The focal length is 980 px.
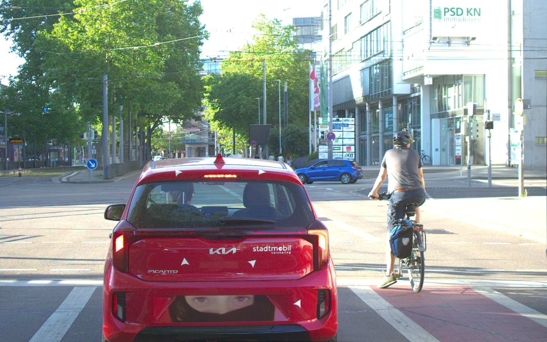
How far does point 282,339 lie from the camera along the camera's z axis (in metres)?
6.39

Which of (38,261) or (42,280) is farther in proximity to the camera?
(38,261)

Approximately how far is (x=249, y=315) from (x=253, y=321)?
8cm

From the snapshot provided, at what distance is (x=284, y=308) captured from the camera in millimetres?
6364

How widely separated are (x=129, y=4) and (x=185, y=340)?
5999 centimetres

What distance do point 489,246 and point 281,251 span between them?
36.0 feet

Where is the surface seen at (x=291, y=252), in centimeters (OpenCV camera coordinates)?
(13, 55, 641)

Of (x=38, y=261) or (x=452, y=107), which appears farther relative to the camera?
(x=452, y=107)

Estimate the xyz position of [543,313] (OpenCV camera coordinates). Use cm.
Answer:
(272, 145, 979)

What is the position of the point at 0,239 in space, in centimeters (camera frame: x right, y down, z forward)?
(-477, 125, 1718)

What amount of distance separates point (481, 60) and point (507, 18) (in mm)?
3408

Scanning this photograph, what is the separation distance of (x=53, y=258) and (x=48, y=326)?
5750 mm

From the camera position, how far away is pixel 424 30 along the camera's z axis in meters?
72.5

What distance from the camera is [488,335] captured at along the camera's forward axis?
849 cm

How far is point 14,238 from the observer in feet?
56.7

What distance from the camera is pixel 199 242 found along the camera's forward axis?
249 inches

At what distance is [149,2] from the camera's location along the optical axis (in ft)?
218

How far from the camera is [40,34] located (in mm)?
79641

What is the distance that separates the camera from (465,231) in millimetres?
20265

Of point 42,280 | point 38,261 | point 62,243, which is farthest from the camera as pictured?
point 62,243

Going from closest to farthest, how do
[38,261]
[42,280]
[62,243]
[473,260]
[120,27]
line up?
[42,280], [38,261], [473,260], [62,243], [120,27]

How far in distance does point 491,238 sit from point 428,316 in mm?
9674

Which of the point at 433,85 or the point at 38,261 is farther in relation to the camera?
the point at 433,85
